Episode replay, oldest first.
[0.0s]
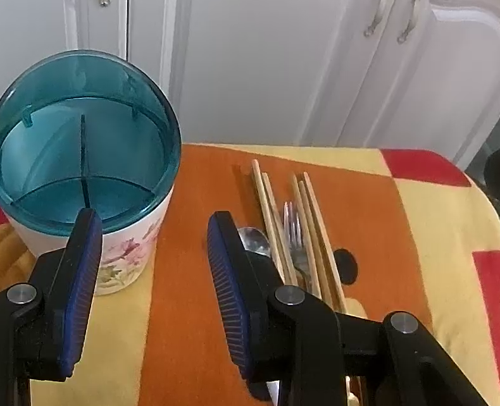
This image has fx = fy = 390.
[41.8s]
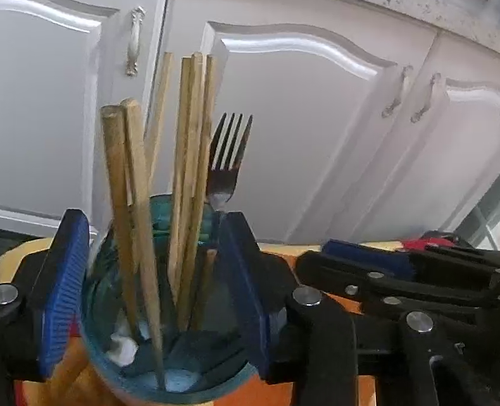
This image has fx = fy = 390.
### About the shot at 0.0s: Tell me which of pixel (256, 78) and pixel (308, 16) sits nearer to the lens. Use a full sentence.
Of the two, pixel (256, 78) and pixel (308, 16), the one nearest the camera is pixel (308, 16).

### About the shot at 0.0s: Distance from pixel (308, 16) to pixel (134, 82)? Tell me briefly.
The distance from pixel (134, 82) to pixel (308, 16) is 44.6 cm.

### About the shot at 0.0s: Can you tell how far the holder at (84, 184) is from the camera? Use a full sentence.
The estimated depth of the holder at (84, 184) from the camera is 22.5 cm.

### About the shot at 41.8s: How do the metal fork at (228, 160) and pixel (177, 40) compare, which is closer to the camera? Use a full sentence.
Of the metal fork at (228, 160) and pixel (177, 40), the camera is closer to the metal fork at (228, 160).

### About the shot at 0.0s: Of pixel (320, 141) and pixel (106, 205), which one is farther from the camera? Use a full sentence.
Depth comparison of pixel (106, 205) and pixel (320, 141): the farther is pixel (320, 141).

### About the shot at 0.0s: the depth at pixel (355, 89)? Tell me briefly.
In camera coordinates, pixel (355, 89) has a depth of 71.7 cm.

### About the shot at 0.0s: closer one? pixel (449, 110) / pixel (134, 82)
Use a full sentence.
Of pixel (449, 110) and pixel (134, 82), the camera is closer to pixel (134, 82).

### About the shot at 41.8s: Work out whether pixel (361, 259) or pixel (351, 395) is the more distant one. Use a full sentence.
Between pixel (361, 259) and pixel (351, 395), the greater distance from the camera belongs to pixel (361, 259).

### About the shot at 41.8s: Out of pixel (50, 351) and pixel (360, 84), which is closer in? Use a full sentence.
Between pixel (50, 351) and pixel (360, 84), the one that comes first in depth is pixel (50, 351).

